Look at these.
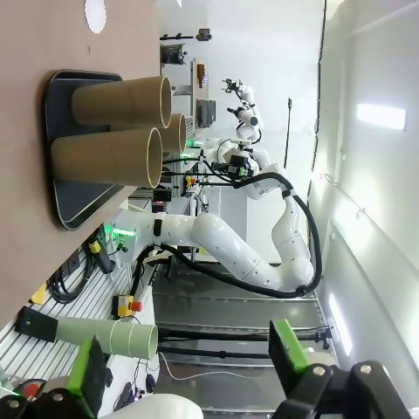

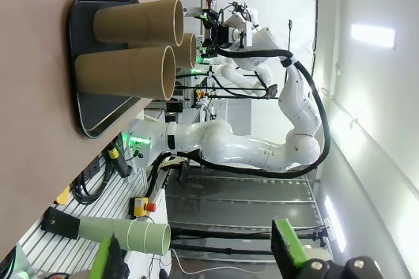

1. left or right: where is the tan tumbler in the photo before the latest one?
left
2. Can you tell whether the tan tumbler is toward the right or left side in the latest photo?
left
